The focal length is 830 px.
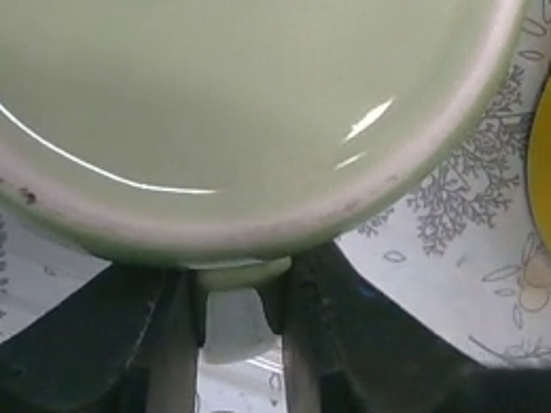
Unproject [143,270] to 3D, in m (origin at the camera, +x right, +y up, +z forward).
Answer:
(-0.017, -0.008, 0.110)

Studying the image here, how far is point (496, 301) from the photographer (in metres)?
0.216

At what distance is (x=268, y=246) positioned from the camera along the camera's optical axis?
100 millimetres

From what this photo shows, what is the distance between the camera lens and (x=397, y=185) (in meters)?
0.099

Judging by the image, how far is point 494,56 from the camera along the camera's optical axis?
0.310 ft

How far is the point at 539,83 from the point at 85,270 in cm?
11.5

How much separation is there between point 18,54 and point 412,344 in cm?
5.0

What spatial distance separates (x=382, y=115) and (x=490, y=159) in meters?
0.115

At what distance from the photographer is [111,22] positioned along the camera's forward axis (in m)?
0.085

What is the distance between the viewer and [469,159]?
201 millimetres

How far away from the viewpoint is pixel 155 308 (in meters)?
0.094

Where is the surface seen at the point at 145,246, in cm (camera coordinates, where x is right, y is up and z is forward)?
(-1.5, -0.4, 9.6)

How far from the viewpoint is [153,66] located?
0.088 m

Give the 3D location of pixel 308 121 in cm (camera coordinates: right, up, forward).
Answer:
(0.4, 1.0, 9.3)

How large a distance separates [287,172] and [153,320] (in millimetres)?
22

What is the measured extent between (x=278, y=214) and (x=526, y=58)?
0.395 ft

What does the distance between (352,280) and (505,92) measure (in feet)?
0.357

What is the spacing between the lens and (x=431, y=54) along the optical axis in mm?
93
